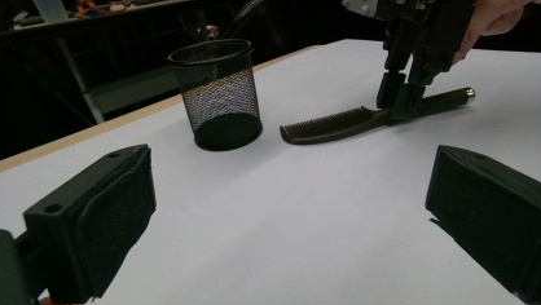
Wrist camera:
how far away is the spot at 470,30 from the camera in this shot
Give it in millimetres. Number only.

242

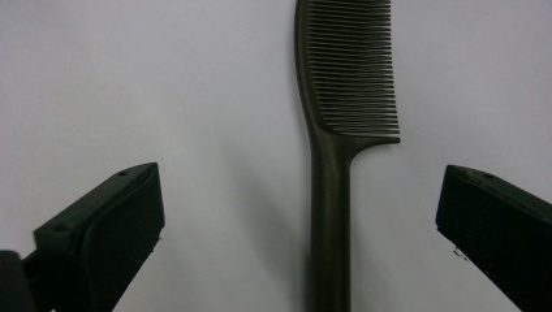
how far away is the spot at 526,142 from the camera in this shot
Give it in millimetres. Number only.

146

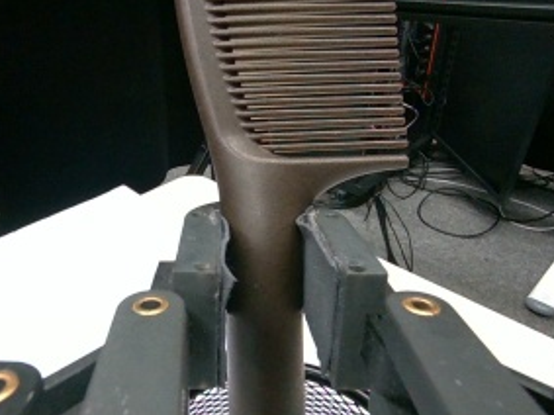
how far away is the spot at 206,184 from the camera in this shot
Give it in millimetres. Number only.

490

